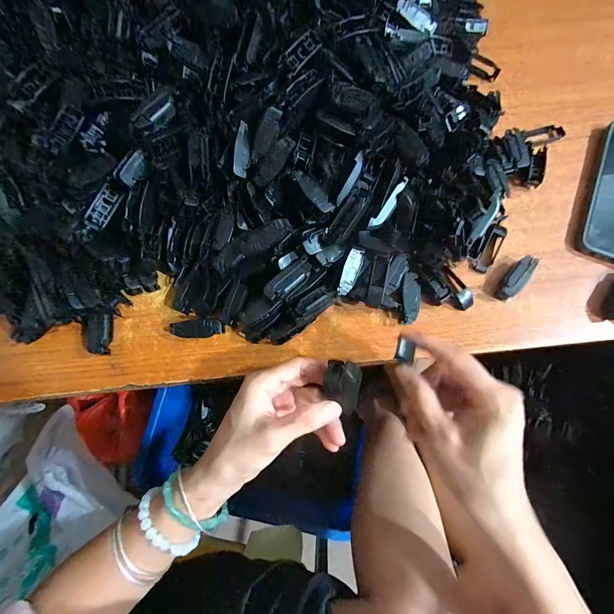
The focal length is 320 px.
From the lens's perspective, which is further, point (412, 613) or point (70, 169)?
point (70, 169)

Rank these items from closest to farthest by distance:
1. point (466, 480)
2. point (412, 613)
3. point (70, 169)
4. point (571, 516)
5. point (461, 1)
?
point (466, 480), point (412, 613), point (70, 169), point (461, 1), point (571, 516)

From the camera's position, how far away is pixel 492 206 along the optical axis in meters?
0.314

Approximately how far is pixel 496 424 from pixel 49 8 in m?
0.531

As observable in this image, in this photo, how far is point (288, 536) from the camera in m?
0.517

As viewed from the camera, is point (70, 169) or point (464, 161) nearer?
point (70, 169)

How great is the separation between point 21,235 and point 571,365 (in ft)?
2.817

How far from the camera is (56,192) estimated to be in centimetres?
27.5

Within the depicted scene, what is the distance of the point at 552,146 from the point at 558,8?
0.214m

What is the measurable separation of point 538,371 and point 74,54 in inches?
33.82

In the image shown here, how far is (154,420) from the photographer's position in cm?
56.9

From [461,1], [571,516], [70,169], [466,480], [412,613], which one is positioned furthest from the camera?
[571,516]

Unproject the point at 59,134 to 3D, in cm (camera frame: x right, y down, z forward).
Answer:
(-21.7, -15.1, 28.0)

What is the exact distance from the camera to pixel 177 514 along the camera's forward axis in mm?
233

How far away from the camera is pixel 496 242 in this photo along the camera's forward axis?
0.330 m

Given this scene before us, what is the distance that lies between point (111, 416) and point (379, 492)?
0.666 meters

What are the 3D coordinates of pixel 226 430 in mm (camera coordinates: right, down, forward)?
(-60, 93, 239)

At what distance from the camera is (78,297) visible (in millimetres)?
292

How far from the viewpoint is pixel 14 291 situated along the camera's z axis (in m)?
0.299

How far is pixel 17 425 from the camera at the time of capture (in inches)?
31.46

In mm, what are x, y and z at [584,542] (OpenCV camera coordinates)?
(488, 414, 562)

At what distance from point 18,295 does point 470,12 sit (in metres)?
0.594

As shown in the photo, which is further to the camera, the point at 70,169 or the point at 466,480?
the point at 70,169
